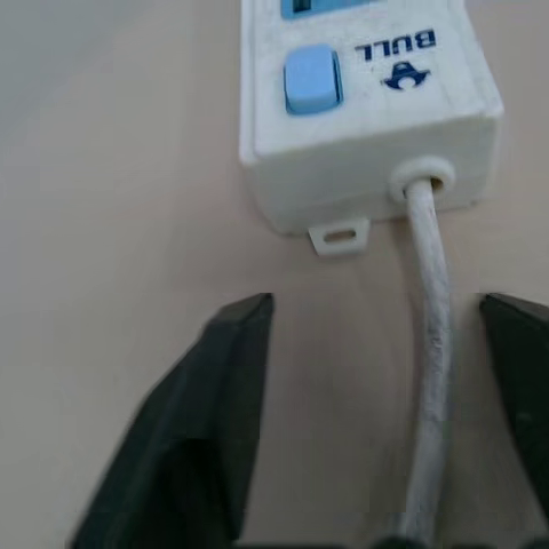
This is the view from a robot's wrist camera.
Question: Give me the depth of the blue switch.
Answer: approximately 10.3 centimetres

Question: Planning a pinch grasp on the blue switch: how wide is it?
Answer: approximately 1.2 centimetres

